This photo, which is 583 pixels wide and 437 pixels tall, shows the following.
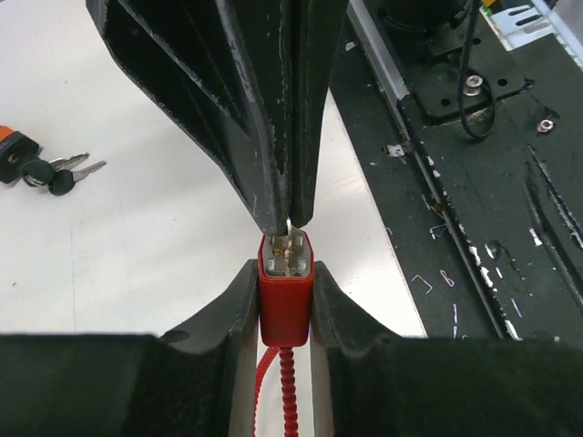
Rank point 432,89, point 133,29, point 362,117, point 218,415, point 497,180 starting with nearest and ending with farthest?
point 218,415, point 133,29, point 497,180, point 432,89, point 362,117

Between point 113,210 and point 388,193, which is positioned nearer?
point 388,193

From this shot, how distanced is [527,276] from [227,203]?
0.669ft

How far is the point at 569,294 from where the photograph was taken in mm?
201

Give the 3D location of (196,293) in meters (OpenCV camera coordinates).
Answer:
(-0.069, 0.050, 0.250)

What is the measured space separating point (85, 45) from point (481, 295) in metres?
0.430

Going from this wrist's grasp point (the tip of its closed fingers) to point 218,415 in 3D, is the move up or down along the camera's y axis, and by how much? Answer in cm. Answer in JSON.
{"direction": "down", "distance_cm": 1.7}

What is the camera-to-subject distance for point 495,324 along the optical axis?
0.718 ft

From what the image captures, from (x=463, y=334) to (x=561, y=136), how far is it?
0.143 meters

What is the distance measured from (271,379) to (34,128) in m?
0.326

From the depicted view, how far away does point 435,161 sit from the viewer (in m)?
0.243

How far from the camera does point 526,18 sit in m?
0.264

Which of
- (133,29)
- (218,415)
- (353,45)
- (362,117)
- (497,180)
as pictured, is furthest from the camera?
(353,45)

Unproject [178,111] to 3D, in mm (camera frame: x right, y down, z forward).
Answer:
(-36, -35, 110)

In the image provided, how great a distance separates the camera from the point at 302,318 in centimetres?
11.8

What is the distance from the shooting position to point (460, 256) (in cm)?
23.7

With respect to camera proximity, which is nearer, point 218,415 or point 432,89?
point 218,415

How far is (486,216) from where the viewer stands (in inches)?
8.82

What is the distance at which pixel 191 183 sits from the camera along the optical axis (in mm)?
281

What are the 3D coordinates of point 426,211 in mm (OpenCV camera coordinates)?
(95, -8, 252)

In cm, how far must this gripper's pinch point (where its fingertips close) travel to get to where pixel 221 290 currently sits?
11.2

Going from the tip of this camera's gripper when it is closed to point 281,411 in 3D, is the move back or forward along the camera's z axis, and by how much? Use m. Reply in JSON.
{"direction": "forward", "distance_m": 0.065}

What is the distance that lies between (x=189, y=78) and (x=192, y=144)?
193 millimetres

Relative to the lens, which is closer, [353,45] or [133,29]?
[133,29]

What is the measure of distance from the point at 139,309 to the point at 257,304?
0.169 m

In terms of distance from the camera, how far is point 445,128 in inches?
9.78

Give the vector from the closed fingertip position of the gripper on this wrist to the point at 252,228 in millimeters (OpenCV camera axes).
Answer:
(-26, -15, 108)
